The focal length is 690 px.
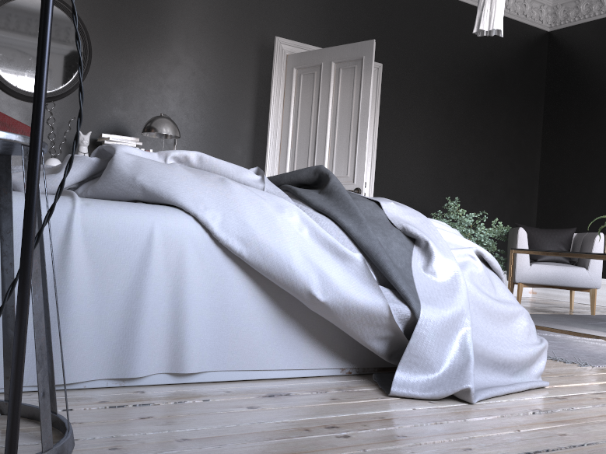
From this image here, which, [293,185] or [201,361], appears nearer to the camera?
[201,361]

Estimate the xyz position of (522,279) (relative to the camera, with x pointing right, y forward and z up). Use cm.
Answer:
(212, 673, -51)

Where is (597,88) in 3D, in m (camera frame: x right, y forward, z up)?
(3.62, 8.60, 1.71)

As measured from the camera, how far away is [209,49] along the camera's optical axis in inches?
256

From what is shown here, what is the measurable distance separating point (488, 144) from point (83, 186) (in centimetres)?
698

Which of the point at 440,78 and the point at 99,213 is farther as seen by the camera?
the point at 440,78

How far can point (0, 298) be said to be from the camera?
1922 millimetres

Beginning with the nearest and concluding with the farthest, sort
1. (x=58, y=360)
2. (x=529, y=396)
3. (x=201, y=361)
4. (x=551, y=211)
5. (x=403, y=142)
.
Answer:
(x=58, y=360) < (x=201, y=361) < (x=529, y=396) < (x=403, y=142) < (x=551, y=211)

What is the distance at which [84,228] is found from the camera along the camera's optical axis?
2050 mm

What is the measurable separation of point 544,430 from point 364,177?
14.3ft

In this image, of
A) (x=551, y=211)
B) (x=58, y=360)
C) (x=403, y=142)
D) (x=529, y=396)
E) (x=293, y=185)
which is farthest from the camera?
(x=551, y=211)

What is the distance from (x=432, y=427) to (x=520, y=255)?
5.09 metres

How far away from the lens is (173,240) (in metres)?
2.21

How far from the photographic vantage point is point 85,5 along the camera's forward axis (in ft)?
19.2

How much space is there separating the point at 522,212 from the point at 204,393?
300 inches

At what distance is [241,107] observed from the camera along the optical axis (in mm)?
6702

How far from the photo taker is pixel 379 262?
242 cm

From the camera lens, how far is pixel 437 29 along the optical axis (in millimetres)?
8136

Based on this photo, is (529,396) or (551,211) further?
(551,211)

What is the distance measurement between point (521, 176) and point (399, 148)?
210 centimetres

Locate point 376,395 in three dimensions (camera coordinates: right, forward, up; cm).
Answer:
(24, 232, -57)

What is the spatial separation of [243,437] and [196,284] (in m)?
0.67

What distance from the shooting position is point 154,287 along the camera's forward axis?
7.10ft
